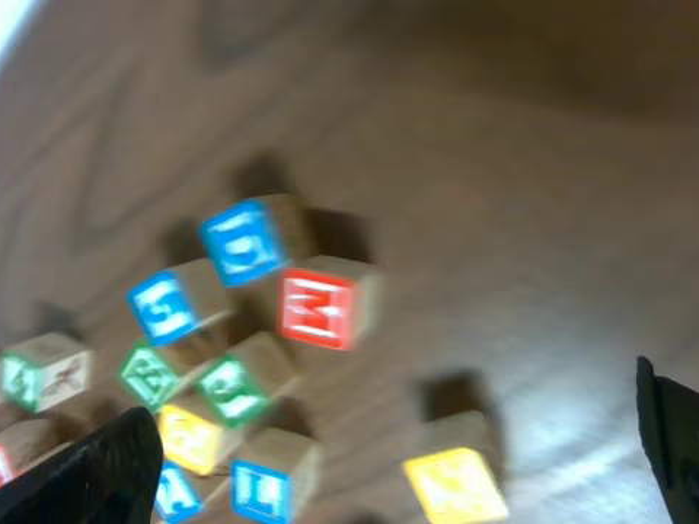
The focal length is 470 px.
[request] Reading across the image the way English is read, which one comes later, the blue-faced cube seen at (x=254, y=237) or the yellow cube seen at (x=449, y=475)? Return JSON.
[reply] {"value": "the yellow cube"}
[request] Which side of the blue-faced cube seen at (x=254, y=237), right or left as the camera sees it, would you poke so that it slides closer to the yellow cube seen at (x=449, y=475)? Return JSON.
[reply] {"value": "left"}
